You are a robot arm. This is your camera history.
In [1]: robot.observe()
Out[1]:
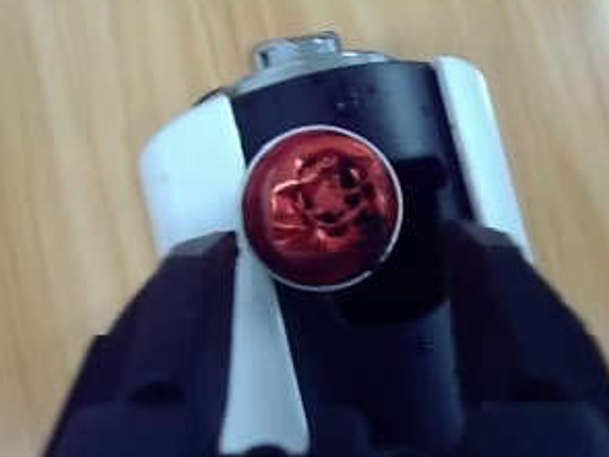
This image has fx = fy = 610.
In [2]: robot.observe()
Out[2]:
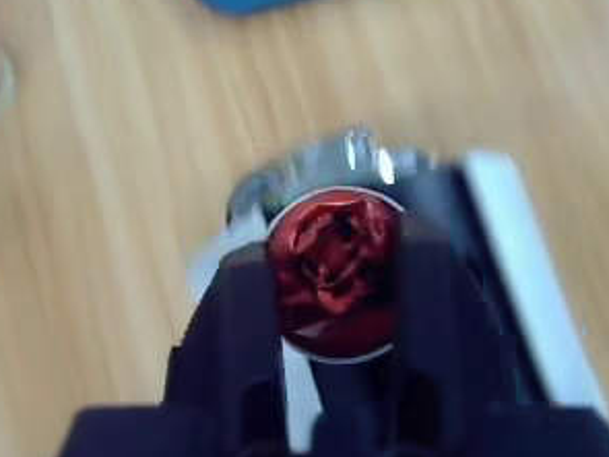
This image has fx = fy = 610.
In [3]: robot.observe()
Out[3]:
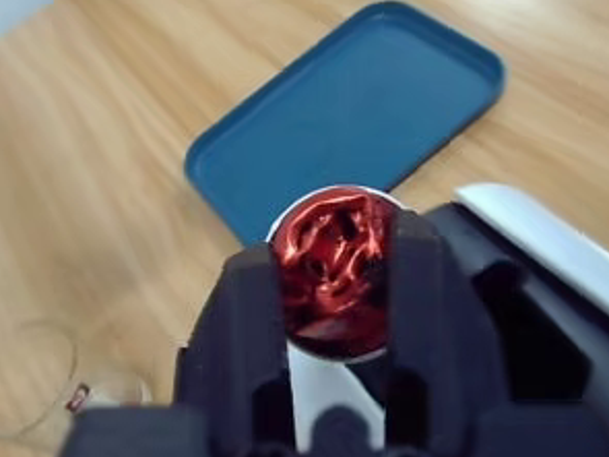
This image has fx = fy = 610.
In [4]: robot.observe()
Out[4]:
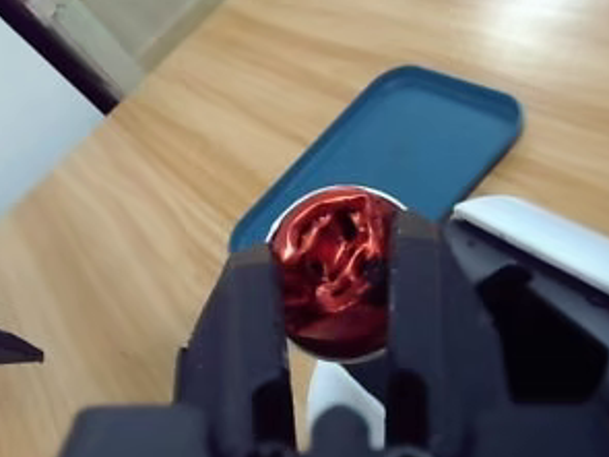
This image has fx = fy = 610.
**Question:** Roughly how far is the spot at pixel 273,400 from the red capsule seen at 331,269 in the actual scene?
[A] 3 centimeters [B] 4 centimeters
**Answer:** B

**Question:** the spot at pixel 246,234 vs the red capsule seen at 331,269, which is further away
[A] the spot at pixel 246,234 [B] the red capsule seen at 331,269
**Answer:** A

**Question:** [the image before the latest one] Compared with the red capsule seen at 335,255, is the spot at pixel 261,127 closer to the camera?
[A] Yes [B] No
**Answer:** B

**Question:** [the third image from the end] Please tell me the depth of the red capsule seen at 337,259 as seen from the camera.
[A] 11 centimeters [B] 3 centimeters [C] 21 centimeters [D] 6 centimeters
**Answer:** A

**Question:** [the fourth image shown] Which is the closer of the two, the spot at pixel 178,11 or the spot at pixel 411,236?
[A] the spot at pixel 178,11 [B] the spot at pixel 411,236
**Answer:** B

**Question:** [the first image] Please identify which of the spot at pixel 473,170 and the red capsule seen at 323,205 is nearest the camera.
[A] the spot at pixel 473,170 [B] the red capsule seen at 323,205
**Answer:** B

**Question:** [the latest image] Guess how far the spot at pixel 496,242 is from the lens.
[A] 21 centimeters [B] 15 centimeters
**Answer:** B

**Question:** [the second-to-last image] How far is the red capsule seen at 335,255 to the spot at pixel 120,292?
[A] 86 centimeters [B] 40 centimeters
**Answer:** B

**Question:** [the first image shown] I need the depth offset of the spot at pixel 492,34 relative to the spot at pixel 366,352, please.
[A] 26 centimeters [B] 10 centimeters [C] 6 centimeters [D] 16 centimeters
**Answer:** A

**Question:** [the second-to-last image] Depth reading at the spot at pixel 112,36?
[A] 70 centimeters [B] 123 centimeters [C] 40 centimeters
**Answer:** A

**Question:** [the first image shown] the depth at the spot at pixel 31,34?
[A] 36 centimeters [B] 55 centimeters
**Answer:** A

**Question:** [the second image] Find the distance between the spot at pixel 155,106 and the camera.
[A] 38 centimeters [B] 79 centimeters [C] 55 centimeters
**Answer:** A

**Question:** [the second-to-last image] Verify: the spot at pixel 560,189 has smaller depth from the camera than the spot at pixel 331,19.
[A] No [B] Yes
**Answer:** B

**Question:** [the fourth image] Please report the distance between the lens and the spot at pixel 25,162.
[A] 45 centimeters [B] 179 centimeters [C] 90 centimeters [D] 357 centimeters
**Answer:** C

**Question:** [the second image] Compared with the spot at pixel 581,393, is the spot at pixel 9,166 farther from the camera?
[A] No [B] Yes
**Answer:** B

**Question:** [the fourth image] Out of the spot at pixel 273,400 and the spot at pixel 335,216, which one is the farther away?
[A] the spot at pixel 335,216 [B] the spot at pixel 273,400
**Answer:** A

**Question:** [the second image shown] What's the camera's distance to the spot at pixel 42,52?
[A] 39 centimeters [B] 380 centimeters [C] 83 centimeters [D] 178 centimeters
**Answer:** A

